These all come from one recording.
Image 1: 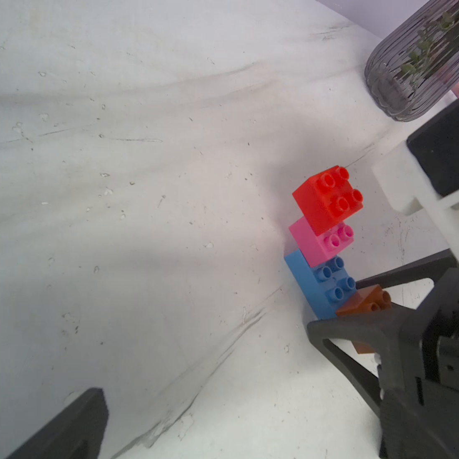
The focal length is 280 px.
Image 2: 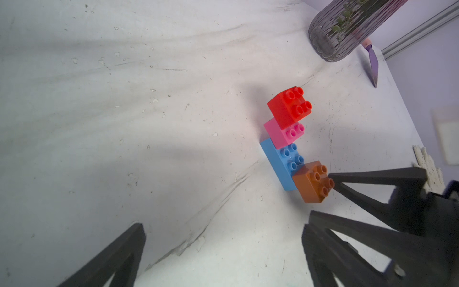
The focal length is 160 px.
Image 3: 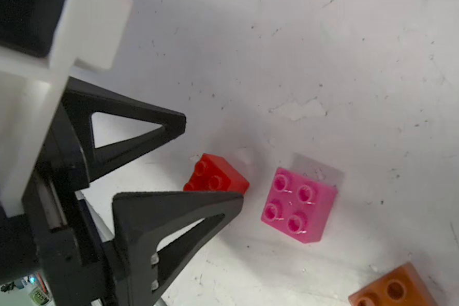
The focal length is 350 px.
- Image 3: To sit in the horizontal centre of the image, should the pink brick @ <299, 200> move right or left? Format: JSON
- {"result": "left"}
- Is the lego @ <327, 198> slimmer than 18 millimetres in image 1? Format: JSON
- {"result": false}
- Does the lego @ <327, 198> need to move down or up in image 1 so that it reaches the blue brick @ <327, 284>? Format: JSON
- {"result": "down"}
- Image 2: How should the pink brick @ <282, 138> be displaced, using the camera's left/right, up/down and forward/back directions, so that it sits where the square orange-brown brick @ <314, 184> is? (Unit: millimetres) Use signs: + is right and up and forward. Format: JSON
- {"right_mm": 32, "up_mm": -45, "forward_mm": -4}
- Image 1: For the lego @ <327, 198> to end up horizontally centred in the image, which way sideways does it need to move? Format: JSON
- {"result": "left"}
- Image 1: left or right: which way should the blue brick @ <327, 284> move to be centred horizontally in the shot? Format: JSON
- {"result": "left"}
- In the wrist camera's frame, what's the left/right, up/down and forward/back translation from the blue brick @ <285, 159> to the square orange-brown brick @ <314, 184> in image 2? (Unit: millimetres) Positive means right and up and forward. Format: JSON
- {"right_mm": 22, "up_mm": -22, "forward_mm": -19}
